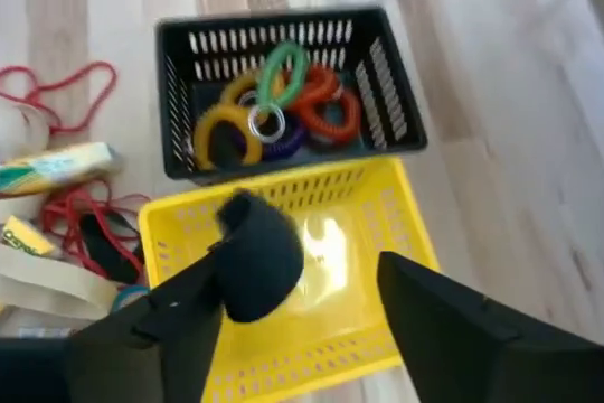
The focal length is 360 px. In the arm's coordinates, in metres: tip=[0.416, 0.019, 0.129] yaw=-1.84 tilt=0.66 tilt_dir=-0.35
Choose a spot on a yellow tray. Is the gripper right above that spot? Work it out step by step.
Yellow tray: at (319, 343)
Where the gripper would land: (303, 264)
Offset right in the picture ≈ 0.031 m
Offset up in the picture ≈ -0.032 m
Picture right, in the arm's axes = (cos(yaw), sin(yaw)) = (cos(-1.84), sin(-1.84)) = (-0.266, -0.964)
Picture up, in the arm's axes = (-sin(yaw), cos(yaw)) = (0.964, -0.266)
Move = offset right × picture right + offset up × picture up = 0.031 × (-0.266, -0.964) + (-0.032) × (0.964, -0.266) = (-0.039, -0.021) m
New position = tip + move = (0.416, 0.019) + (-0.039, -0.021) = (0.377, -0.002) m
Distance to move = √((-0.039)² + (-0.021)²) = 0.044 m
Lined up (within 0.02 m)? 0.044 ≥ 0.02, so no
